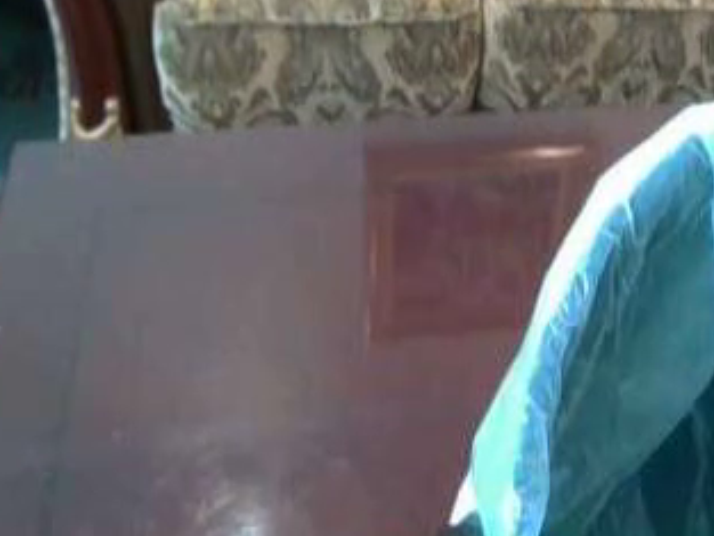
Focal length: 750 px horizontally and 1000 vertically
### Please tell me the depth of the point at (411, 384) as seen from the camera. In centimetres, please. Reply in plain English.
61.4 centimetres.

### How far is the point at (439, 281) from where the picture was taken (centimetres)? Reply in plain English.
The depth is 69.6 centimetres.

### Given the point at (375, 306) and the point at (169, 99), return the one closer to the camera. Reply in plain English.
The point at (375, 306), by the look of it.

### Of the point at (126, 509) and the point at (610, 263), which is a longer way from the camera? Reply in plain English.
That's the point at (126, 509).

